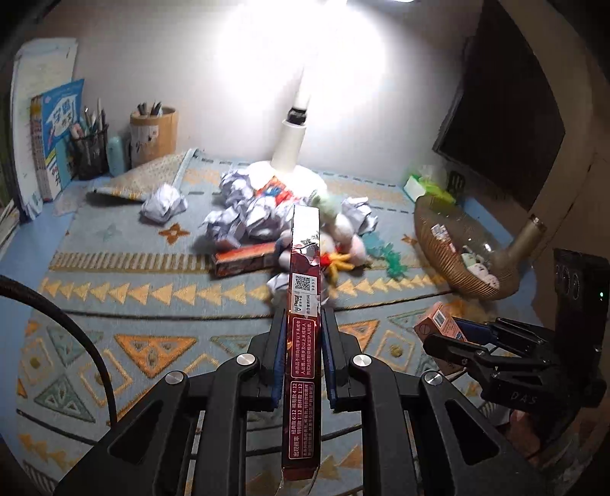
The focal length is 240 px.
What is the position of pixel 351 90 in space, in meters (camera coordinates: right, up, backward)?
(0.103, 0.345, -0.398)

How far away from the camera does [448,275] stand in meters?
0.330

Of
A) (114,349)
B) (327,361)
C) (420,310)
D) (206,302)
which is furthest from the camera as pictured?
(420,310)

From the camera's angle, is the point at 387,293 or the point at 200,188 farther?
the point at 200,188

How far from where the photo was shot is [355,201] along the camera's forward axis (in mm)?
370

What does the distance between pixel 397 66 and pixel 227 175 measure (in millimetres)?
436

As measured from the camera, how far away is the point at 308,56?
0.329m

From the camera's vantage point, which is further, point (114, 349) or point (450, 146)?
point (450, 146)

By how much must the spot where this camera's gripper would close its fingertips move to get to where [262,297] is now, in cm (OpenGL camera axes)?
(-4.2, -1.0, -10.9)

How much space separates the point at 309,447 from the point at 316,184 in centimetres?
41.8

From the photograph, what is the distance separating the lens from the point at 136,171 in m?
0.287

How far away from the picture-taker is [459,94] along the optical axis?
0.344 meters

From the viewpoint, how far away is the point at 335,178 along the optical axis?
515 millimetres

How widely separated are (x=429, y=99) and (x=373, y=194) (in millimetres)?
304

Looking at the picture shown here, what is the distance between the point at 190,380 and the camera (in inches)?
2.73

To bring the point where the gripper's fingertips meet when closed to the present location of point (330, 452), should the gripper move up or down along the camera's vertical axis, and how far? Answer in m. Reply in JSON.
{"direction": "down", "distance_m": 0.128}

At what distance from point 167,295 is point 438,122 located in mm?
695

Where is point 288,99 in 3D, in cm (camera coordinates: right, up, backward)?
(-2.9, 30.7, -39.1)

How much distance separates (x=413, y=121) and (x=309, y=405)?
62.1 centimetres

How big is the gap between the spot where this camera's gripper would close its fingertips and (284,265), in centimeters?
10.1

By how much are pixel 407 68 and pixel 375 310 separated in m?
0.514

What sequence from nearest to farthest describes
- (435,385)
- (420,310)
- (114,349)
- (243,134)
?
(435,385) → (114,349) → (420,310) → (243,134)

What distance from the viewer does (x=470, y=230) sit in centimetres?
41.5

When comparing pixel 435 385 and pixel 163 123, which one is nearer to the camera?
pixel 435 385

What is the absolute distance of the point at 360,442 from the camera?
5.93 inches

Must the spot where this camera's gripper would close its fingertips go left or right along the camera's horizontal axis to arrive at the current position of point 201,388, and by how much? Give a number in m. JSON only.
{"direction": "left", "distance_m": 0.035}

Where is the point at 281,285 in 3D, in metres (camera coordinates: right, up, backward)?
(-0.019, -0.028, -0.212)
